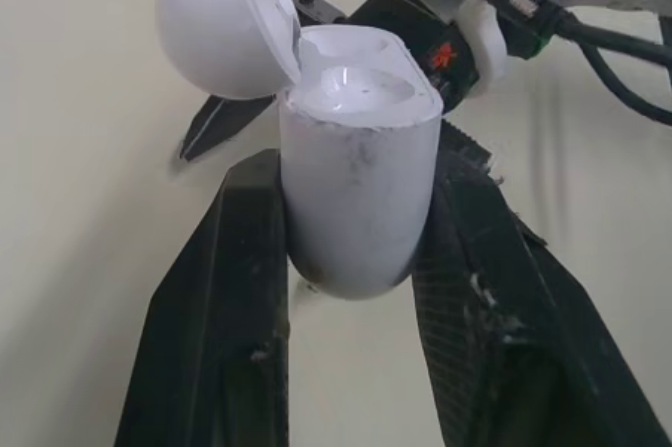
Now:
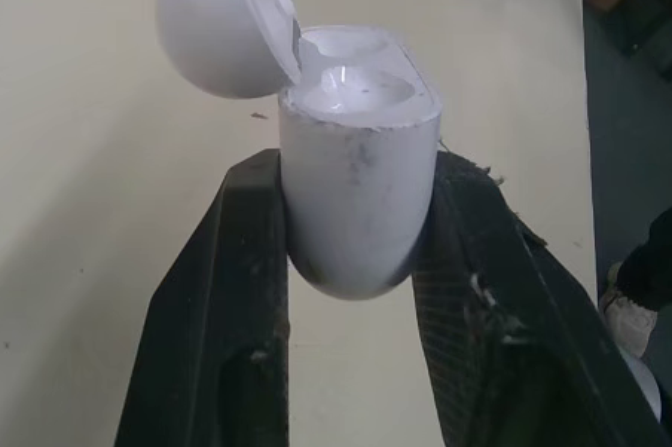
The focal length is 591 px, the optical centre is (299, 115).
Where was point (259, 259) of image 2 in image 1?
on the gripper
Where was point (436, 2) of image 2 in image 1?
hidden
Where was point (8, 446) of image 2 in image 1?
out of view
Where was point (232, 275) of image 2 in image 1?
on the gripper
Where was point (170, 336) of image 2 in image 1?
on the gripper
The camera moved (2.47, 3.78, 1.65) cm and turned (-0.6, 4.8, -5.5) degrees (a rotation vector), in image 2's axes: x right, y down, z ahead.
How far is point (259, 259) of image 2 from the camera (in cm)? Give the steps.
In image 1: it moves with the camera, so can't triangulate
Depth ≈ 6.4 cm
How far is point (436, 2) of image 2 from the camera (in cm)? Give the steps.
In image 1: hidden, so can't triangulate
Depth ≈ 36.3 cm
